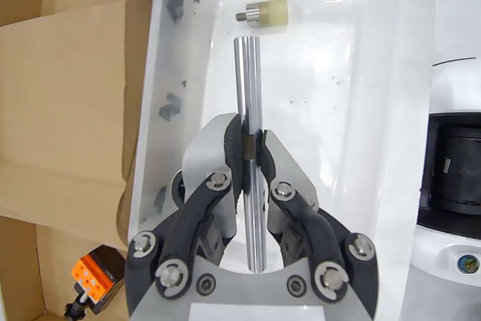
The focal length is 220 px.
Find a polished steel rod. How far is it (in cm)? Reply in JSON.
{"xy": [248, 82], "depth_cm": 12.5}
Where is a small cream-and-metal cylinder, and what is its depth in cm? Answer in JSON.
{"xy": [266, 13], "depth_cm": 23.8}
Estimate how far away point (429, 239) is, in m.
0.50
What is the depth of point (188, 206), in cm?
8.4
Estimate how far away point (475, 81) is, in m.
0.45
